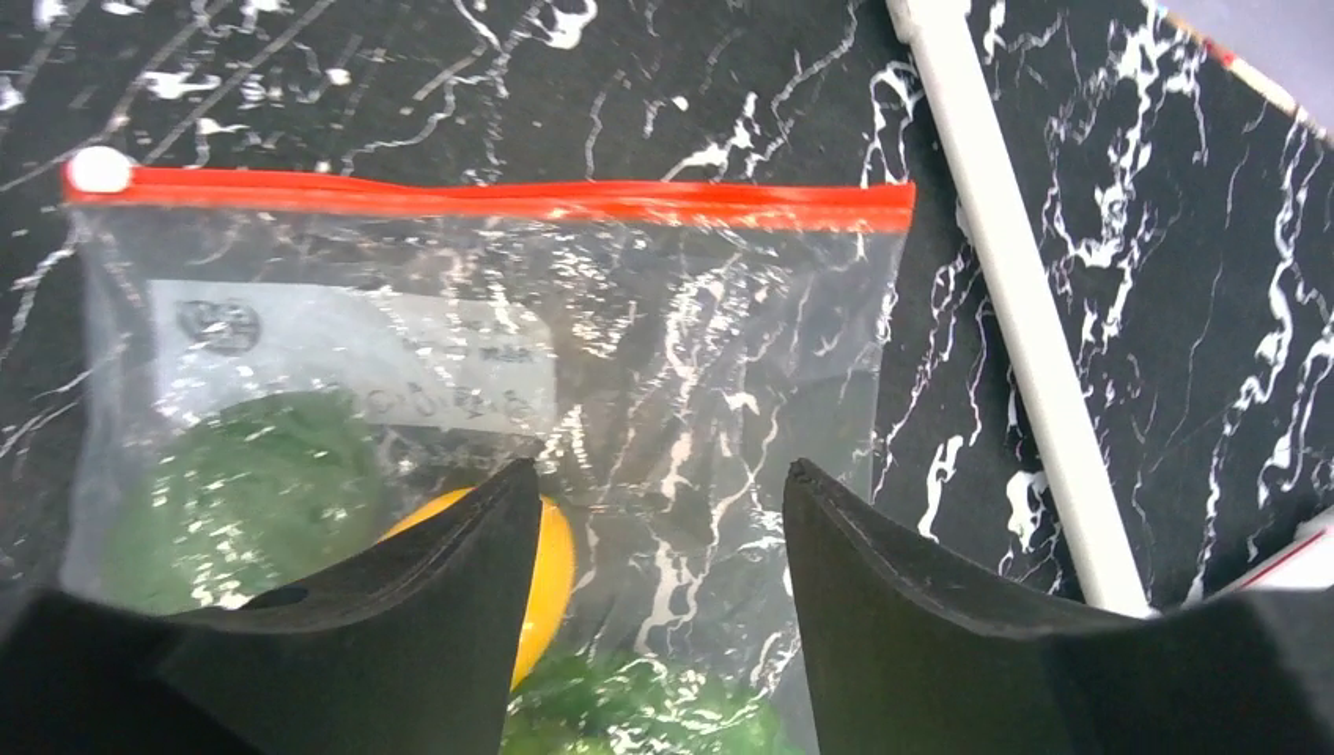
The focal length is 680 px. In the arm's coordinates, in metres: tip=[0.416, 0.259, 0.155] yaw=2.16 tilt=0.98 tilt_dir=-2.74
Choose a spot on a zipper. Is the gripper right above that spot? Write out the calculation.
Zipper: at (733, 205)
Spot straight below the gripper: (571, 458)
Offset right in the image ≈ 0.069 m
Offset up in the image ≈ 0.110 m
Image right, in the arm's axes = (cos(yaw), sin(yaw)) = (cos(2.16), sin(2.16)) = (-0.556, 0.831)
Image up, in the arm's axes = (-sin(yaw), cos(yaw)) = (-0.831, -0.556)
Move = offset right × image right + offset up × image up = 0.069 × (-0.556, 0.831) + 0.110 × (-0.831, -0.556) = (-0.130, -0.004) m
Target = tip + move = (0.416, 0.259) + (-0.130, -0.004) = (0.286, 0.255) m
Distance to move = √((-0.130)² + (-0.004)²) = 0.130 m
Lined up (within 0.02 m)? 0.130 ≥ 0.02, so no
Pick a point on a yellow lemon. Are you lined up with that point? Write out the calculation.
Yellow lemon: at (552, 565)
Spot straight below the gripper: (571, 458)
Offset right in the image ≈ -0.013 m
Offset up in the image ≈ -0.034 m
Image right, in the arm's axes = (cos(yaw), sin(yaw)) = (cos(2.16), sin(2.16)) = (-0.556, 0.831)
Image up, in the arm's axes = (-sin(yaw), cos(yaw)) = (-0.831, -0.556)
Move = offset right × image right + offset up × image up = -0.013 × (-0.556, 0.831) + (-0.034) × (-0.831, -0.556) = (0.035, 0.008) m
Target = tip + move = (0.416, 0.259) + (0.035, 0.008) = (0.451, 0.267) m
Distance to move = √(0.035² + 0.008²) = 0.036 m
Lined up (within 0.02 m)? 0.036 ≥ 0.02, so no
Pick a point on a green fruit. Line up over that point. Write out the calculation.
Green fruit: at (252, 510)
Spot straight below the gripper: (571, 458)
Offset right in the image ≈ -0.115 m
Offset up in the image ≈ -0.017 m
Image right, in the arm's axes = (cos(yaw), sin(yaw)) = (cos(2.16), sin(2.16)) = (-0.556, 0.831)
Image up, in the arm's axes = (-sin(yaw), cos(yaw)) = (-0.831, -0.556)
Move = offset right × image right + offset up × image up = -0.115 × (-0.556, 0.831) + (-0.017) × (-0.831, -0.556) = (0.078, -0.086) m
Target = tip + move = (0.416, 0.259) + (0.078, -0.086) = (0.494, 0.173) m
Distance to move = √(0.078² + (-0.086)²) = 0.116 m
Lined up before moving (within 0.02 m)? 0.116 ≥ 0.02, so no
